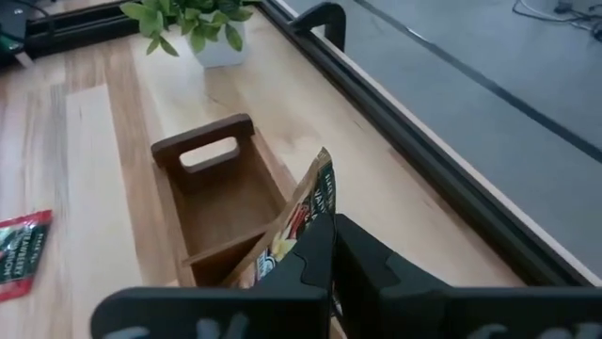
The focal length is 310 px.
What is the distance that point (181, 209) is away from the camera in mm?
206

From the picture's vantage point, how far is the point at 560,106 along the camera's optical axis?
64.46 inches

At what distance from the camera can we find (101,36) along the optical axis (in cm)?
41.1

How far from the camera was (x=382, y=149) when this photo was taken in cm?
27.9

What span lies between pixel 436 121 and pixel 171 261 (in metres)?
1.614

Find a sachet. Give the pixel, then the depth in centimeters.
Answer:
(306, 212), 13.6 centimeters

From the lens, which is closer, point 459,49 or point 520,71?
point 520,71

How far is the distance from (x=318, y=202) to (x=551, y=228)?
1445mm

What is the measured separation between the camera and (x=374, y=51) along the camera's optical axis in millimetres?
2022

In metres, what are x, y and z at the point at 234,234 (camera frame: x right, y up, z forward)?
(-0.049, -0.046, 0.220)

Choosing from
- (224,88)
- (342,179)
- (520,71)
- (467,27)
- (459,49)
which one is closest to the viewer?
(342,179)

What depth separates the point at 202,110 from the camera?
320 millimetres

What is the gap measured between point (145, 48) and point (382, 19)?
228.8 centimetres

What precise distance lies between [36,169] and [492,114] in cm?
185.6

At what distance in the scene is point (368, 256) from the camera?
0.072 meters

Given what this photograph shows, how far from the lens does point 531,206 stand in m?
1.250

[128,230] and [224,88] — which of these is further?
[224,88]

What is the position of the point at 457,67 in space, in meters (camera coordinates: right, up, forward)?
(0.967, 0.649, 1.891)
